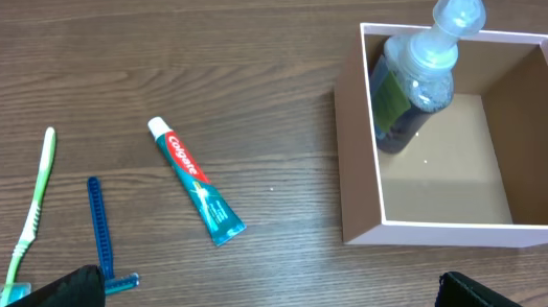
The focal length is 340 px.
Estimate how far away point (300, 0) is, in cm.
45.0
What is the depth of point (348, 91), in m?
0.334
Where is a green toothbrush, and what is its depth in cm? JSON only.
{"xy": [28, 233], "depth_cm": 31.2}
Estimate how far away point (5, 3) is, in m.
0.417
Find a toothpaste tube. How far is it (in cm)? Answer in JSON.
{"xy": [224, 223], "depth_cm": 32.1}
